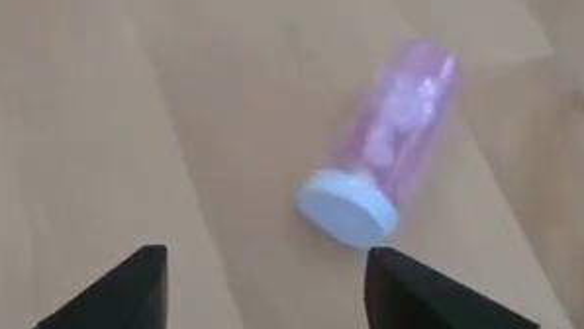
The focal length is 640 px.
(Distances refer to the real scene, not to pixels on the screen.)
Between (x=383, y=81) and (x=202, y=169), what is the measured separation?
6.8cm

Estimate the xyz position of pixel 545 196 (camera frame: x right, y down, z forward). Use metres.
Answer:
(0.080, 0.011, 0.216)

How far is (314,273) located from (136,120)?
0.232ft

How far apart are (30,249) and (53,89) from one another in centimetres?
5.2

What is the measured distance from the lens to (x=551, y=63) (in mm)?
241

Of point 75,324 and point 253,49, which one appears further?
point 253,49

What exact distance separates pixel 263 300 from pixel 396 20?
0.113 m

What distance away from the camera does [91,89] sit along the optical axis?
19.3 centimetres

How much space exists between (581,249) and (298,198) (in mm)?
93

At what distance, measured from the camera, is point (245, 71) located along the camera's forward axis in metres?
0.209

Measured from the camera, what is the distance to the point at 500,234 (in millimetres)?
206

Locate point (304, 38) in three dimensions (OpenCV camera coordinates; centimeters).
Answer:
(0.4, -4.3, 22.0)

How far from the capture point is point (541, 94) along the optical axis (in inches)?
9.19

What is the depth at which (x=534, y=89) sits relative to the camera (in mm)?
234

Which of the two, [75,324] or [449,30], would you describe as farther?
[449,30]

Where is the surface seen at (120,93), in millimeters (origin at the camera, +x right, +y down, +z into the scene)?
(-54, -22, 195)

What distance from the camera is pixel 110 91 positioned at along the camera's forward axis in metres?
0.195

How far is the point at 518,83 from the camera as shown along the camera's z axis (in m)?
0.234

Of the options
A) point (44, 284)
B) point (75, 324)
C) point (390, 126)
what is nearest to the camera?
point (75, 324)

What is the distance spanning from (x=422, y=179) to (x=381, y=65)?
43mm

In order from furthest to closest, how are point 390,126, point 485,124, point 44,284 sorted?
point 485,124
point 390,126
point 44,284

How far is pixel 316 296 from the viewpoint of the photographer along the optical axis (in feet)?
0.600

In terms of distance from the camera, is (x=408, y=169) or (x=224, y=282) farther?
(x=408, y=169)
